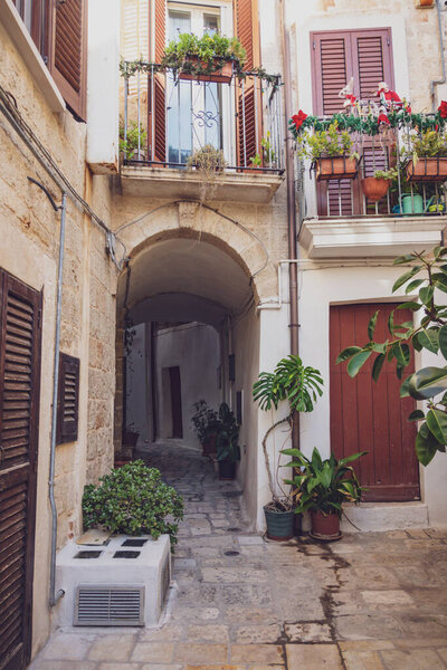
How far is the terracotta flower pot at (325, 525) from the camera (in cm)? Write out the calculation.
Opposite edges: (325, 511), (325, 541)
Actual size ≈ 29.2 cm
Apparent size = 541 − 511 = 30 px
Focal length ≈ 520 px
Distance from the camera = focal length × actual size / apparent size = 520 × 29.2 / 30 = 506.1 cm
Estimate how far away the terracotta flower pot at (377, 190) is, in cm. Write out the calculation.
Opposite edges: (361, 184), (389, 184)
Actual size ≈ 28.9 cm
Apparent size = 389 − 361 = 28 px
Distance from the camera = focal length × actual size / apparent size = 520 × 28.9 / 28 = 536.7 cm
